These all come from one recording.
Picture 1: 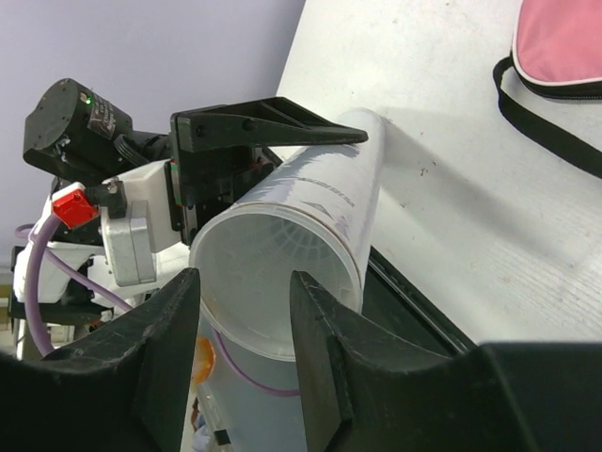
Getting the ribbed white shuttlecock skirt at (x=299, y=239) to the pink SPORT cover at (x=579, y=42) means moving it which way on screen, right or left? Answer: Right.
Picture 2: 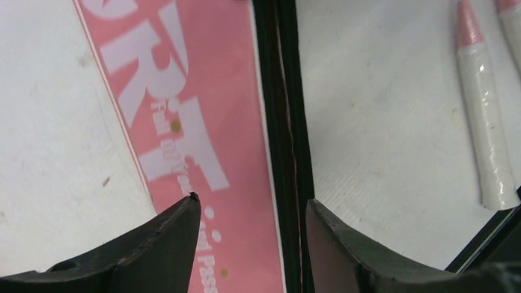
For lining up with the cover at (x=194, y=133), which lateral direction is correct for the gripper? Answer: Left.
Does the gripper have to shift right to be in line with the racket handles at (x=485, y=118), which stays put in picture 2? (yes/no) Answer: Yes.
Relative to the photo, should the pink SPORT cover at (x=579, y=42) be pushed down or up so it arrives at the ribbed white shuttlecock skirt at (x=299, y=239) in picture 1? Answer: Down.
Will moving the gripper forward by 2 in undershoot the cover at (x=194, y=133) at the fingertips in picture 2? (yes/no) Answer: Yes.
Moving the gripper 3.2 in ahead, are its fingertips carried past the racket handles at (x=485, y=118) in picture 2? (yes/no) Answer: No.
